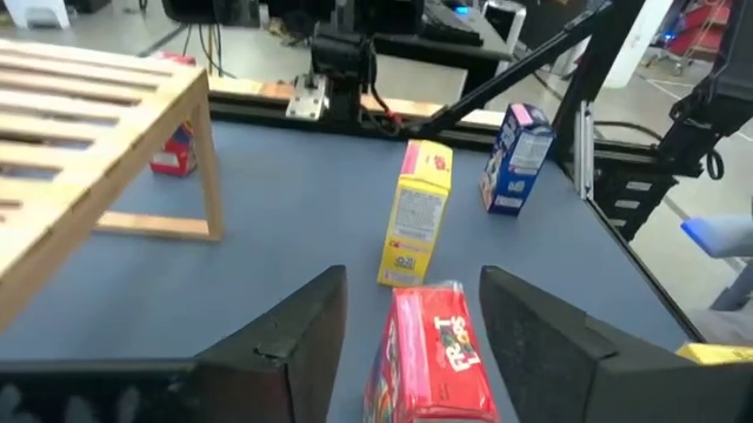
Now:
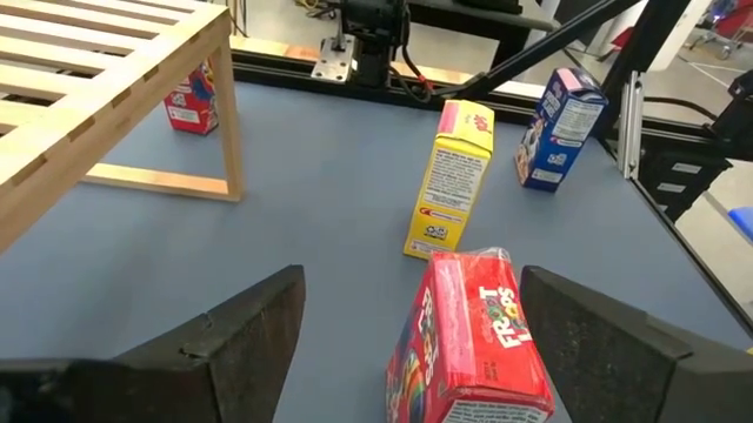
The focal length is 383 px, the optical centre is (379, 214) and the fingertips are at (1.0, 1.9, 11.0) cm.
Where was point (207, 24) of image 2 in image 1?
[186, 88]
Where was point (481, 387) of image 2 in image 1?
[436, 406]
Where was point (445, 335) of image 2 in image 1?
[405, 363]
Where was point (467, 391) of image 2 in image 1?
[424, 411]
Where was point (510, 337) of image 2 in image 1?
[460, 361]
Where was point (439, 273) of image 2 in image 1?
[400, 307]
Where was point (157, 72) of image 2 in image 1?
[142, 139]
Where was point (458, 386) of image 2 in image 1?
[416, 407]
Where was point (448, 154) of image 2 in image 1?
[411, 193]
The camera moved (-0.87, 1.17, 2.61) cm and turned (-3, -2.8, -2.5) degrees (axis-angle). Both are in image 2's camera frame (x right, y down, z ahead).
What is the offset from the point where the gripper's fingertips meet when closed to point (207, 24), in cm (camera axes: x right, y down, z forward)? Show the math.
Match in image 1: (186, 88)
Lens distortion: small
Without the rotation = (186, 88) rotated by (3, 2.8, 2.5) degrees = (212, 61)
Disparity in y = 61 - 24 = 37 px
Pixels from centre = 61 - 214 = -153 px
Depth = (focal length * move down - pixels from centre * move ahead) / disparity = (383 * 1.17 - (-153) * 2.61) / 37 = (448.11 - (-399.33)) / 37 = 847.44 / 37 = 22.9 cm
Right of the camera: about -10.4 cm
Down from the camera: about -11.6 cm
Offset = (right, down, depth) - fingertips = (-10.4, -11.6, 22.9) - (1.0, 1.9, 11.0) = (-11.4, -13.5, 11.9) cm
Would the fingertips close on that exact spot? no
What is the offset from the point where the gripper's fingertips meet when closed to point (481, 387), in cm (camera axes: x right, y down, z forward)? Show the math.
Match in image 1: (436, 406)
Lens distortion: small
Without the rotation = (436, 406) rotated by (3, 2.8, 2.5) degrees = (446, 386)
Disparity in x = 446 - 481 = -35 px
Pixels from centre = 446 - 379 = 67 px
Depth = (focal length * move right - pixels from centre * move ahead) / disparity = (383 * (-0.87) - 67 * 2.61) / (-35) = (-333.21 - 174.87) / (-35) = -508.08 / (-35) = 14.5 cm
Right of the camera = (x - centre x) * depth / focal length = (481 - 379) * 14.5 / 383 = 3.9 cm
Down from the camera = (y - centre y) * depth / focal length = (387 - 214) * 14.5 / 383 = 6.5 cm
Offset = (right, down, depth) - fingertips = (3.9, 6.5, 14.5) - (1.0, 1.9, 11.0) = (2.9, 4.6, 3.5) cm
Would the fingertips close on that exact spot? no
